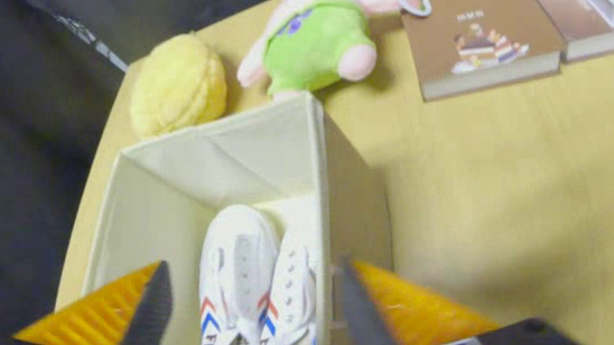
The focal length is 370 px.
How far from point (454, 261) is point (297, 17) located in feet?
1.082

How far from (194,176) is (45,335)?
0.899 ft

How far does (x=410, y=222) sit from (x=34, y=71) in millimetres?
840

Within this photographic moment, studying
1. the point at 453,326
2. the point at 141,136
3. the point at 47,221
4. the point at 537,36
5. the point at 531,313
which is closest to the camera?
the point at 453,326

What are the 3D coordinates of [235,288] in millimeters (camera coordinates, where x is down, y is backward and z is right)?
(115, -297, -57)

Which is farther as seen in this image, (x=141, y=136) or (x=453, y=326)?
(x=141, y=136)

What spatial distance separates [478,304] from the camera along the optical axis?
288 mm

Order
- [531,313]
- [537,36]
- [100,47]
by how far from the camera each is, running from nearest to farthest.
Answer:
[531,313]
[537,36]
[100,47]

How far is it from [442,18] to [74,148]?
80.1cm

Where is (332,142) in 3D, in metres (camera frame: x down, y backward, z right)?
(-0.022, -0.237, 0.017)

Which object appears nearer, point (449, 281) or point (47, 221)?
point (449, 281)

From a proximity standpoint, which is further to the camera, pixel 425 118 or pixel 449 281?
pixel 425 118

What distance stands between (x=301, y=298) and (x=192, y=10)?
738 mm

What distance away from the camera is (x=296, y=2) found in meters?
0.379

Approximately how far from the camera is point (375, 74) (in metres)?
0.427

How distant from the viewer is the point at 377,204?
0.321 m

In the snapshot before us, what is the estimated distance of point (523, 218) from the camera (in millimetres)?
296

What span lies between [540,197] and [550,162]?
40mm

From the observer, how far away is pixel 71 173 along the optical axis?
28.10 inches

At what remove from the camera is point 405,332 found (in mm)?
96

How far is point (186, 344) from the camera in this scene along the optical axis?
31.5 cm

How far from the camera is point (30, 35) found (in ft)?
2.057

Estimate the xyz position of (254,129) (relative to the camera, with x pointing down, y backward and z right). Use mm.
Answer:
(-37, -274, -39)
